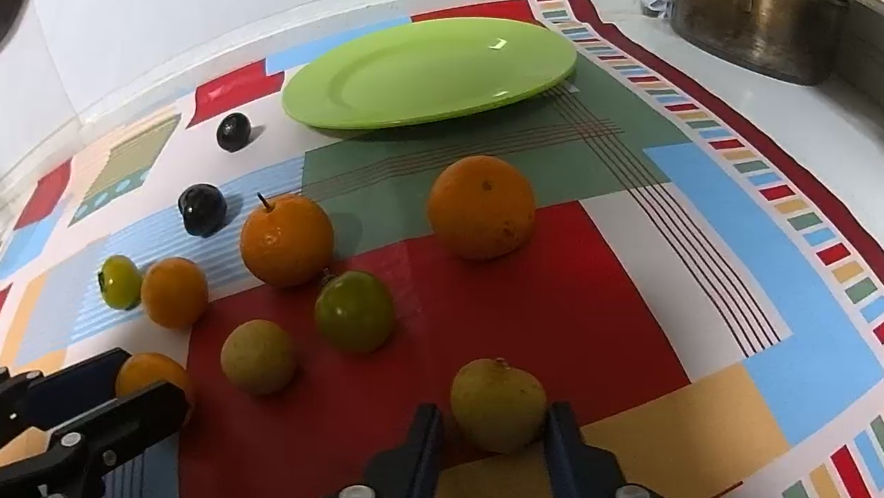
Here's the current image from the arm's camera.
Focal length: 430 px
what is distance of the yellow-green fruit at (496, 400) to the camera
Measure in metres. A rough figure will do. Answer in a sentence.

The yellow-green fruit at (496, 400) lies at roughly 0.11 metres from the camera.

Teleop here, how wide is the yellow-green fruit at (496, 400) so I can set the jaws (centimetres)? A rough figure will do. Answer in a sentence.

From the image, the width of the yellow-green fruit at (496, 400) is estimated at 3 centimetres.

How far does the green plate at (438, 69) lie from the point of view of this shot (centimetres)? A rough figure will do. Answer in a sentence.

The green plate at (438, 69) is at a depth of 30 centimetres.

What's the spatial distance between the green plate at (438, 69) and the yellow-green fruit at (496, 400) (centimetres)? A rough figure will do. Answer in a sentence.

The real-world distance between the green plate at (438, 69) and the yellow-green fruit at (496, 400) is approximately 28 centimetres.

